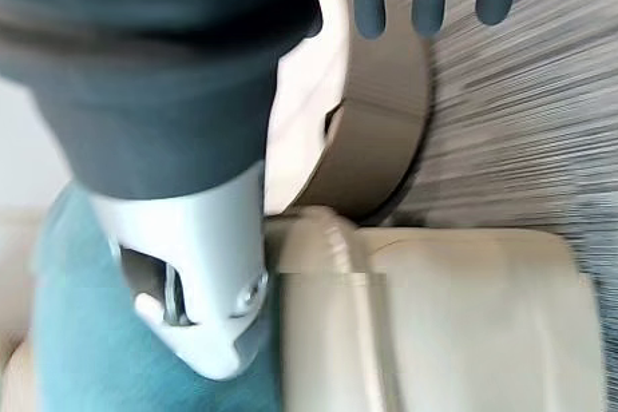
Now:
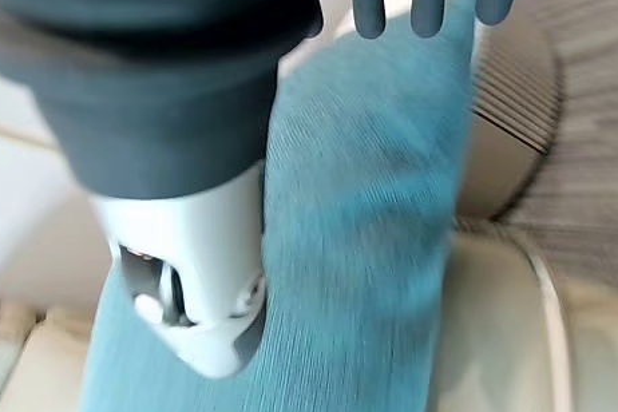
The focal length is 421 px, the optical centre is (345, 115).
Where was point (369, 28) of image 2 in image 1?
on the gripper
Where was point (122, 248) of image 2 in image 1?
on the gripper
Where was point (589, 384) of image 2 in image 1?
[388, 315]
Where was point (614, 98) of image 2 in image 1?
[470, 62]
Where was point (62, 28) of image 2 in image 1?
on the gripper
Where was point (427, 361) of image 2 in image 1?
hidden
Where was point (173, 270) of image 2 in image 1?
on the gripper
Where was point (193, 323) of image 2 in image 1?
on the gripper
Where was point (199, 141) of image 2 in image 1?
on the gripper
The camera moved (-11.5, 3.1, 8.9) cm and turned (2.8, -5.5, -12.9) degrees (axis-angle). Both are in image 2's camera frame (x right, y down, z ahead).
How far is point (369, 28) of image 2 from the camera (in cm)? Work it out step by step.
Match in image 1: it moves with the camera, so can't triangulate
Estimated depth ≈ 17.2 cm
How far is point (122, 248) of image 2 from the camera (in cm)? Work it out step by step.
Match in image 1: it moves with the camera, so can't triangulate
Estimated depth ≈ 7.1 cm
